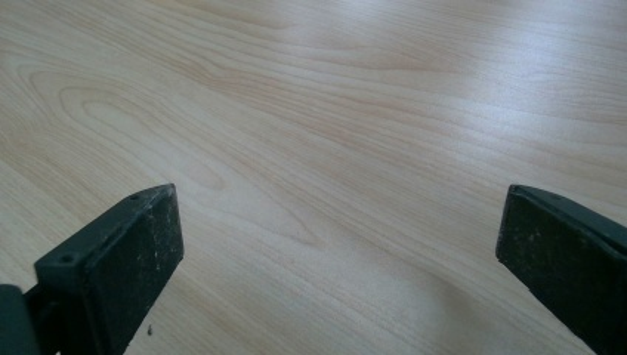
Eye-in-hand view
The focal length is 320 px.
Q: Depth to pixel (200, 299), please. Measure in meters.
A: approximately 0.109 m
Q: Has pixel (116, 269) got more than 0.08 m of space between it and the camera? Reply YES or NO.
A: NO
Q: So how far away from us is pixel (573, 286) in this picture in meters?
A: approximately 0.068 m
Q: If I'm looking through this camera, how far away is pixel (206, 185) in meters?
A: approximately 0.139 m
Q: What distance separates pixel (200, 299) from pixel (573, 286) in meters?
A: approximately 0.104 m
